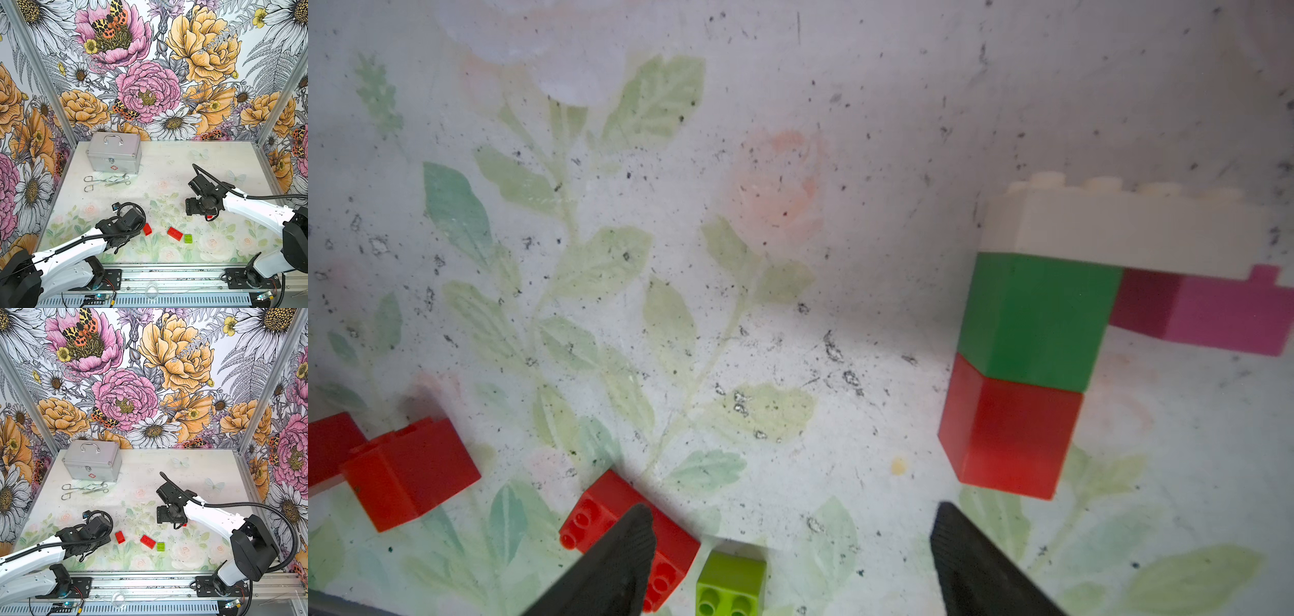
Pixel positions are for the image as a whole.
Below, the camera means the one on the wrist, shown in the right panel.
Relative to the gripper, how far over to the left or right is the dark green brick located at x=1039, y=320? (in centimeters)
Maybe 7.8 cm to the right.
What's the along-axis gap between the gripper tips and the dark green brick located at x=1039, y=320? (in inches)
Approximately 1.5 in.
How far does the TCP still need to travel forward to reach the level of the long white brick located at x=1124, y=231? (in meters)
Roughly 0.040 m.
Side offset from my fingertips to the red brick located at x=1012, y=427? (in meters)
Roughly 0.075 m to the right for the red brick located at x=1012, y=427.
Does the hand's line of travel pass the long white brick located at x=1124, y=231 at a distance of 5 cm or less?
no
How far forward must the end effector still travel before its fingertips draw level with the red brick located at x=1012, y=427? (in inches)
Around 1.1 in to go.
